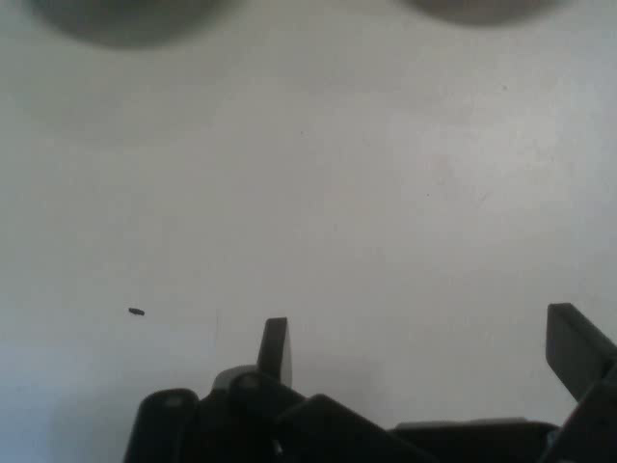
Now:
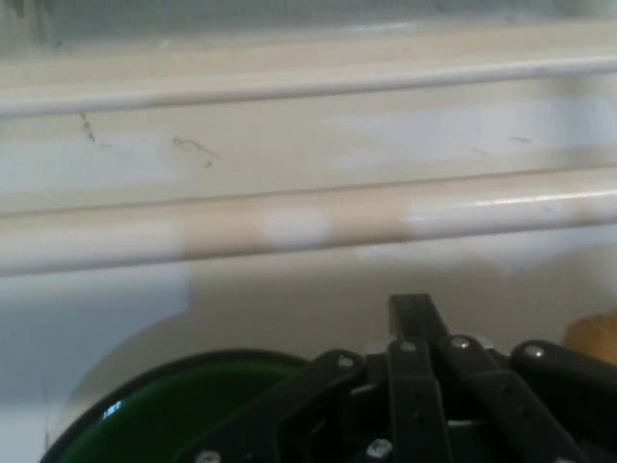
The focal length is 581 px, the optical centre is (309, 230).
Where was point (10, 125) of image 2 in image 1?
out of view
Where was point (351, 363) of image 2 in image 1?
moved
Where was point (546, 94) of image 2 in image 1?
out of view
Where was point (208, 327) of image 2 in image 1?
out of view
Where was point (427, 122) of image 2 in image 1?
out of view
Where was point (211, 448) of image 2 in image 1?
on the gripper
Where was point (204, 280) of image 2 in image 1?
out of view
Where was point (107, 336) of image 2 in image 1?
out of view
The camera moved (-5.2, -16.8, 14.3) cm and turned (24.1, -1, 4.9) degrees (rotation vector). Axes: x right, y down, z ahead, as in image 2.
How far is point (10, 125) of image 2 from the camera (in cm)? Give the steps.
In image 1: out of view, so can't triangulate
Estimated depth ≈ 34.8 cm
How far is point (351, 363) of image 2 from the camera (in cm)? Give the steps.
In image 1: it moved, so can't triangulate
Estimated depth ≈ 13.2 cm
